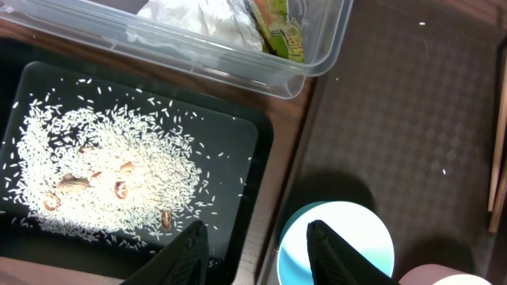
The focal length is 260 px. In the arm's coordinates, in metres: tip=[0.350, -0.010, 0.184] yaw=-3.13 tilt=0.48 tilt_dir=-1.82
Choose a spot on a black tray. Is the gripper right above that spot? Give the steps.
Black tray: at (242, 169)
Spot straight below the gripper: (230, 174)
Gap right in the image ≈ 0.012 m
Gap up in the image ≈ 0.005 m
Image right, in the arm's axes = (cos(yaw), sin(yaw)) = (cos(-3.13), sin(-3.13)) = (-1.000, -0.012)
Image up, in the arm's axes = (-sin(yaw), cos(yaw)) = (0.012, -1.000)
Move = gap right × image right + gap up × image up = 0.012 × (-1.000, -0.012) + 0.005 × (0.012, -1.000) = (-0.012, -0.005) m
Target = tip + move = (0.350, -0.010) + (-0.012, -0.005) = (0.338, -0.015) m
Length of the move = √((-0.012)² + (-0.005)²) = 0.013 m
Lined up (within 0.02 m)? 0.013 < 0.02, so yes
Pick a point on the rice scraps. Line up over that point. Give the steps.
Rice scraps: at (104, 159)
Spot straight below the gripper: (230, 174)
Gap right in the image ≈ -0.133 m
Gap up in the image ≈ 0.015 m
Image right, in the arm's axes = (cos(yaw), sin(yaw)) = (cos(-3.13), sin(-3.13)) = (-1.000, -0.012)
Image up, in the arm's axes = (-sin(yaw), cos(yaw)) = (0.012, -1.000)
Move = gap right × image right + gap up × image up = -0.133 × (-1.000, -0.012) + 0.015 × (0.012, -1.000) = (0.133, -0.013) m
Target = tip + move = (0.350, -0.010) + (0.133, -0.013) = (0.483, -0.023) m
Length of the move = √(0.133² + (-0.013)²) = 0.134 m
Lined up before moving (within 0.02 m)? 0.134 ≥ 0.02, so no
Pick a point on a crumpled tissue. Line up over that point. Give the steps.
Crumpled tissue: at (199, 17)
Spot straight below the gripper: (230, 174)
Gap right in the image ≈ -0.035 m
Gap up in the image ≈ 0.160 m
Image right, in the arm's axes = (cos(yaw), sin(yaw)) = (cos(-3.13), sin(-3.13)) = (-1.000, -0.012)
Image up, in the arm's axes = (-sin(yaw), cos(yaw)) = (0.012, -1.000)
Move = gap right × image right + gap up × image up = -0.035 × (-1.000, -0.012) + 0.160 × (0.012, -1.000) = (0.037, -0.160) m
Target = tip + move = (0.350, -0.010) + (0.037, -0.160) = (0.387, -0.170) m
Length of the move = √(0.037² + (-0.160)²) = 0.164 m
Lined up before moving (within 0.02 m)? 0.164 ≥ 0.02, so no
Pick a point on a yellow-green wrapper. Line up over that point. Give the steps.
Yellow-green wrapper: at (281, 32)
Spot straight below the gripper: (230, 174)
Gap right in the image ≈ 0.039 m
Gap up in the image ≈ 0.131 m
Image right, in the arm's axes = (cos(yaw), sin(yaw)) = (cos(-3.13), sin(-3.13)) = (-1.000, -0.012)
Image up, in the arm's axes = (-sin(yaw), cos(yaw)) = (0.012, -1.000)
Move = gap right × image right + gap up × image up = 0.039 × (-1.000, -0.012) + 0.131 × (0.012, -1.000) = (-0.037, -0.131) m
Target = tip + move = (0.350, -0.010) + (-0.037, -0.131) = (0.313, -0.141) m
Length of the move = √((-0.037)² + (-0.131)²) = 0.136 m
Lined up before moving (within 0.02 m)? 0.136 ≥ 0.02, so no
